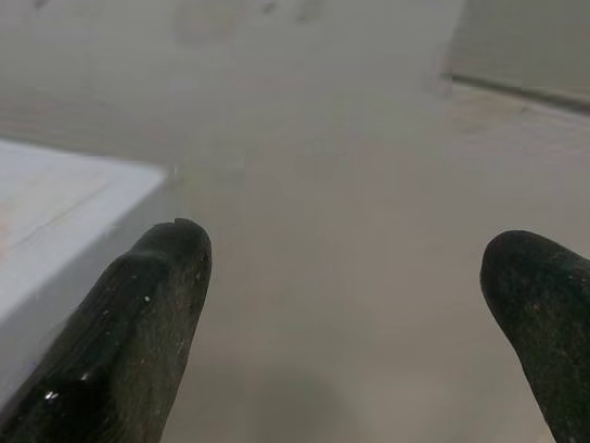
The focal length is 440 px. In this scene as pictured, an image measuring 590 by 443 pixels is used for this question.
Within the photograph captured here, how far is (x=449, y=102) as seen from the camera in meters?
0.467

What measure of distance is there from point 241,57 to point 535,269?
0.461 metres

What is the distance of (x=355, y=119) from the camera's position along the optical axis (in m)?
0.497

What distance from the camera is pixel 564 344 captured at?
2.84 inches

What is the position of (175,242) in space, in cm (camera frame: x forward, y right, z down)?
(8.8, -2.4, 0.4)

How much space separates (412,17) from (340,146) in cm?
15.8

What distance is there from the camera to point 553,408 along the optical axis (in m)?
0.076

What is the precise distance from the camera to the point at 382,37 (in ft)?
1.484

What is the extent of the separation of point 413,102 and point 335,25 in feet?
0.388

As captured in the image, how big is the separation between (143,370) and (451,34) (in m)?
0.466

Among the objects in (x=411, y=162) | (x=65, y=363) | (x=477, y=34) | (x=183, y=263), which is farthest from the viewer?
(x=411, y=162)

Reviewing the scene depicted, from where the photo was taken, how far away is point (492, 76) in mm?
447

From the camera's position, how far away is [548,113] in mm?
452

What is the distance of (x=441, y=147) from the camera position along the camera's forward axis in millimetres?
491

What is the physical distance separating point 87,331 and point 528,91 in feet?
1.630

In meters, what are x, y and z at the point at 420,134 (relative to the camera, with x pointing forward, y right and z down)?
(0.489, 0.143, -0.099)

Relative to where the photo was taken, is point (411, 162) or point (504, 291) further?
point (411, 162)

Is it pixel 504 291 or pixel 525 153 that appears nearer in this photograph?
pixel 504 291

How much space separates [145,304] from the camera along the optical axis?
0.225 ft

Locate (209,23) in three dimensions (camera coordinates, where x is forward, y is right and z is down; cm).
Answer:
(47.8, -9.3, -21.7)

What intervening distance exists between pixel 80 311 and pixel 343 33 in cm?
45.2

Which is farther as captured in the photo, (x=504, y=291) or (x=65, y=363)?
(x=504, y=291)

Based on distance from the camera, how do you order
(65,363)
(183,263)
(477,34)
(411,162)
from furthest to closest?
1. (411,162)
2. (477,34)
3. (183,263)
4. (65,363)
